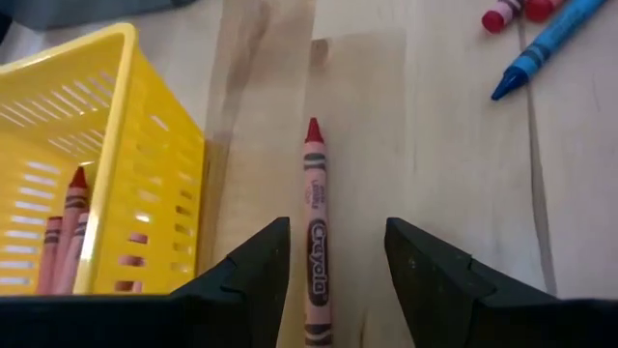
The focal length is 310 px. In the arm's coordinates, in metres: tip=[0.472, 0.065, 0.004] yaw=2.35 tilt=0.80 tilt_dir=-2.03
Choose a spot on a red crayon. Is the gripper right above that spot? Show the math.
Red crayon: pixel (316, 232)
Spot straight below the gripper: (344, 235)
Error right in the picture ≈ -0.008 m
Error up in the picture ≈ 0.000 m
Picture right, in the arm's axes = (cos(yaw), sin(yaw)) = (cos(2.35), sin(2.35)) = (-0.703, 0.711)
Picture up, in the arm's axes = (-sin(yaw), cos(yaw)) = (-0.711, -0.703)
Move = error right × picture right + error up × picture up = -0.008 × (-0.703, 0.711) + 0.000 × (-0.711, -0.703) = (0.006, -0.006) m
Goal = tip + move = (0.472, 0.065) + (0.006, -0.006) = (0.478, 0.059) m
Distance to move = √(0.006² + (-0.006)²) = 0.008 m
Lined up (within 0.02 m)? 0.008 < 0.02, so yes
